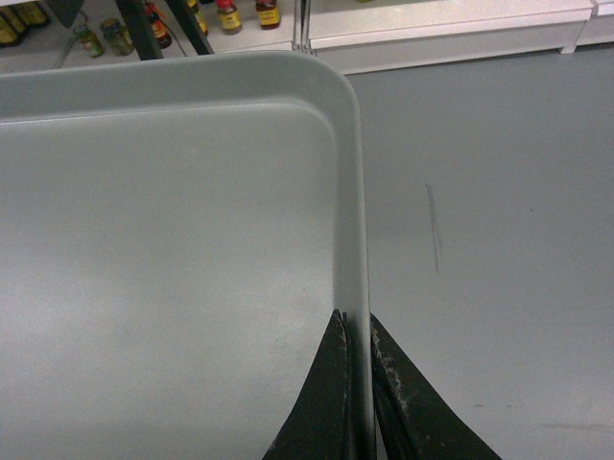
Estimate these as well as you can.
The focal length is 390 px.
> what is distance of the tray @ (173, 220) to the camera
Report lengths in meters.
0.126
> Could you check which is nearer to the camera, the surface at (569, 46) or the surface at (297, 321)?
surface at (297, 321)
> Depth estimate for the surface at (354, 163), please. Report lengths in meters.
0.113
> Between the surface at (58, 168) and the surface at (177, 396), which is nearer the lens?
surface at (177, 396)
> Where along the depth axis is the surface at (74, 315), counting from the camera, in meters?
0.113
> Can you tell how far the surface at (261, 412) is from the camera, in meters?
0.096
